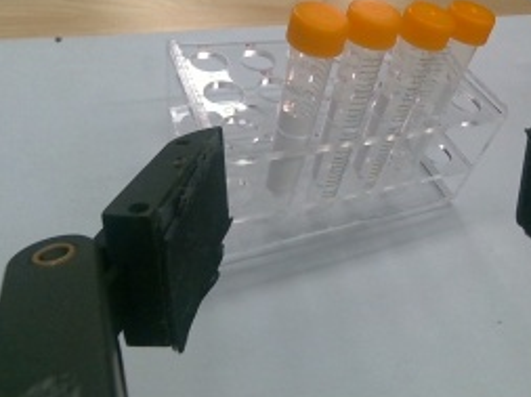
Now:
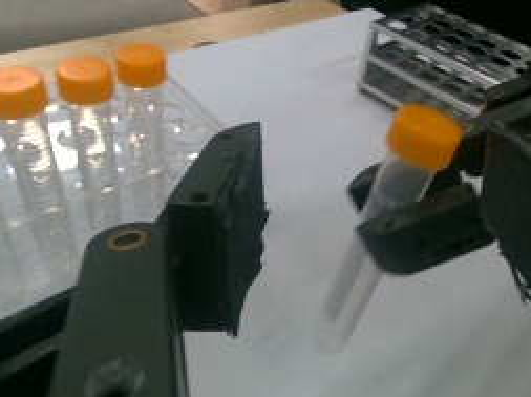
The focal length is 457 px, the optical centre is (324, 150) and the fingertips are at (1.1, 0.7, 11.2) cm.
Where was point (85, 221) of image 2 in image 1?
[357, 163]
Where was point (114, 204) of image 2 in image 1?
[385, 154]
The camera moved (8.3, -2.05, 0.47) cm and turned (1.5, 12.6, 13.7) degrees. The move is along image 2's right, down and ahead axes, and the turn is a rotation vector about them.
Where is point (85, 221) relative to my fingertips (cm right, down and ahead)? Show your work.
Match in image 1: (357, 163)
Lens distortion: small
Corrected for the turn = (357, 163) rotated by (-1.5, -12.6, -13.7) degrees = (261, 179)
Shift in x = 261 − 85 = 176 px
Pixels from centre = 261 − 324 = -63 px
Depth = (focal length × move right − pixels from centre × move ahead) ÷ shift = (457 × 8.3 − (-63) × 0.47) ÷ 176 = (3793.1 − (-29.61)) ÷ 176 = 3822.71 ÷ 176 = 21.7 cm
Right of the camera ≈ -11.5 cm
Down from the camera ≈ 3.4 cm
From the fingertips = (right, down, depth) − fingertips = (-11.5, 3.4, 21.7) − (1.1, 0.7, 11.2) = (-12.6, 2.7, 10.5) cm
Is that point where the fingertips would close? no
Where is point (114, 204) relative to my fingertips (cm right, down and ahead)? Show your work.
Match in image 1: (385, 154)
Lens distortion: small
Corrected for the turn = (385, 154) rotated by (-1.5, -12.6, -13.7) degrees = (286, 163)
Shift in x = 286 − 114 = 172 px
Pixels from centre = 286 − 324 = -38 px
Depth = (focal length × move right − pixels from centre × move ahead) ÷ shift = (457 × 8.3 − (-38) × 0.47) ÷ 172 = (3793.1 − (-17.86)) ÷ 172 = 3810.96 ÷ 172 = 22.2 cm
Right of the camera = (x − centre x) × depth ÷ focal length = (114 − 324) × 22.2 ÷ 457 = -10.2 cm
Down from the camera = (y − centre y) × depth ÷ focal length = (204 − 150) × 22.2 ÷ 457 = 2.6 cm
From the fingertips = (right, down, depth) − fingertips = (-10.2, 2.6, 22.2) − (1.1, 0.7, 11.2) = (-11.3, 1.9, 11.0) cm
Is that point where the fingertips would close? no
